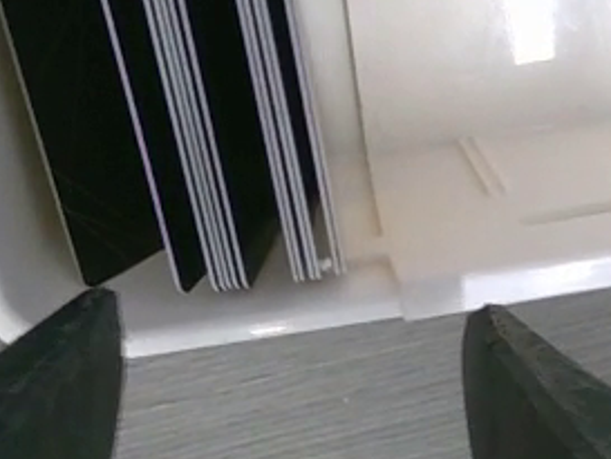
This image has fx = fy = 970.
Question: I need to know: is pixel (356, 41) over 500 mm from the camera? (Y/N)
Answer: N

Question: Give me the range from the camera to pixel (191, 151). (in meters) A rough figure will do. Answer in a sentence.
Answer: Seen from the camera, pixel (191, 151) lies at a depth of 0.16 m.

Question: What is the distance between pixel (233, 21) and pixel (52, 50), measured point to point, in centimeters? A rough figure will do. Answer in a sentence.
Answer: Going straight from pixel (233, 21) to pixel (52, 50) covers 3 cm.

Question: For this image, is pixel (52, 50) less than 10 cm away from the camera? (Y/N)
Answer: N

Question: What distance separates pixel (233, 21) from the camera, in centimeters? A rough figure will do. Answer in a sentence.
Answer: Looking through the camera, pixel (233, 21) is about 16 cm away.

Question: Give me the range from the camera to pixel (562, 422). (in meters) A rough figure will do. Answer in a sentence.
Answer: From where the picture was taken, pixel (562, 422) is about 0.09 m away.

